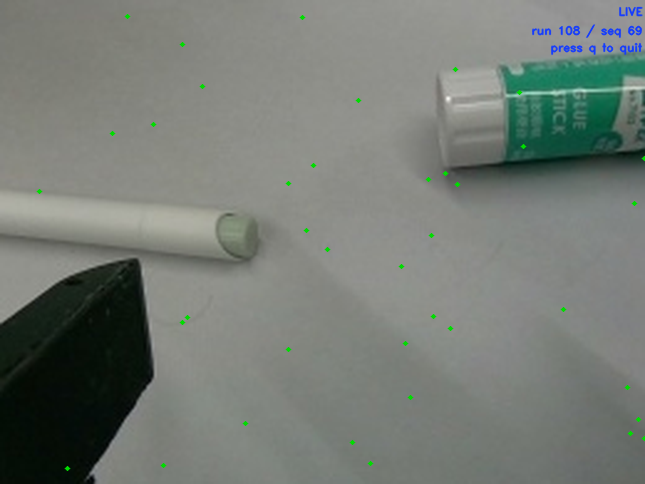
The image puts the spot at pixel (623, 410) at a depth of 11.0 centimetres.
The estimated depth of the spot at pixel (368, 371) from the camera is 12.4 centimetres.
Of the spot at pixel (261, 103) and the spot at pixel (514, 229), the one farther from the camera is the spot at pixel (261, 103).
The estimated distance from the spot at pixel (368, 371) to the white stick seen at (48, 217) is 9.4 centimetres.
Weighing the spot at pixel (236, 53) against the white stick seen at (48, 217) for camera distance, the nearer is the white stick seen at (48, 217).
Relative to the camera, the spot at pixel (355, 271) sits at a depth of 13.6 centimetres.
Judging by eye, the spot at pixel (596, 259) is 12.7 centimetres from the camera.
